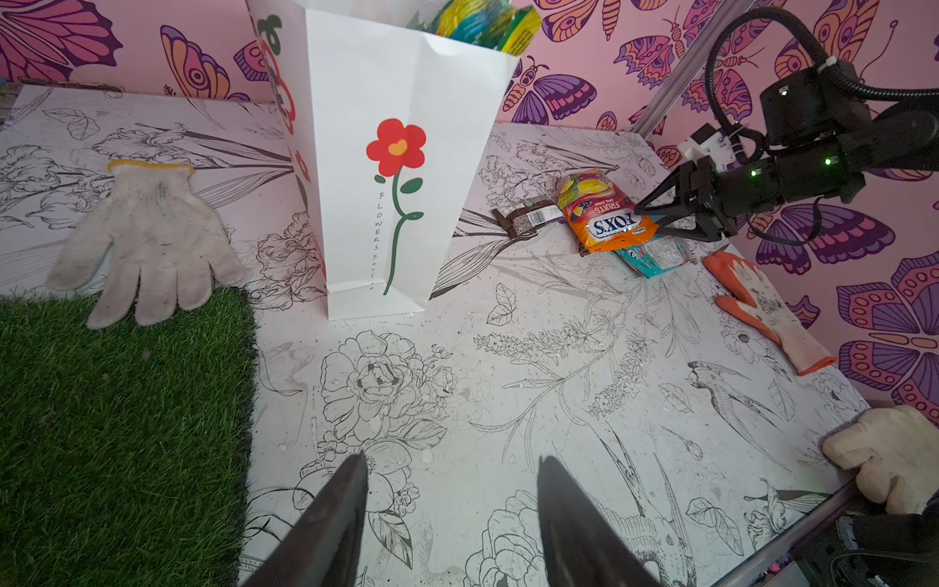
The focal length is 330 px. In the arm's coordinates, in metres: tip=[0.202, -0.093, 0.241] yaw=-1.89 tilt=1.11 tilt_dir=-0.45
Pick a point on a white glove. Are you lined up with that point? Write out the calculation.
White glove: at (147, 243)
Where the gripper would land, going straight down: (374, 523)
Offset right in the image ≈ -0.261 m
Offset up in the image ≈ 0.221 m
Image right, in the arm's axes = (cos(yaw), sin(yaw)) = (cos(-1.89), sin(-1.89)) = (-0.314, -0.949)
Image up, in the arm's axes = (-sin(yaw), cos(yaw)) = (0.949, -0.314)
Move = offset right × image right + offset up × image up = -0.261 × (-0.314, -0.949) + 0.221 × (0.949, -0.314) = (0.292, 0.178) m
Target = tip + move = (0.202, -0.093) + (0.292, 0.178) = (0.494, 0.085) m
Length of the move = √(0.292² + 0.178²) = 0.342 m
Lined up (within 0.02 m)? 0.342 ≥ 0.02, so no
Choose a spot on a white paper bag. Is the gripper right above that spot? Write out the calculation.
White paper bag: at (366, 101)
Where the gripper would land, going straight down: (374, 523)
Offset right in the image ≈ -0.049 m
Offset up in the image ≈ 0.179 m
Image right, in the arm's axes = (cos(yaw), sin(yaw)) = (cos(-1.89), sin(-1.89)) = (-0.314, -0.949)
Image up, in the arm's axes = (-sin(yaw), cos(yaw)) = (0.949, -0.314)
Move = offset right × image right + offset up × image up = -0.049 × (-0.314, -0.949) + 0.179 × (0.949, -0.314) = (0.185, -0.010) m
Target = tip + move = (0.202, -0.093) + (0.185, -0.010) = (0.387, -0.103) m
Length of the move = √(0.185² + (-0.010)²) = 0.185 m
Lined up (within 0.02 m)? 0.185 ≥ 0.02, so no
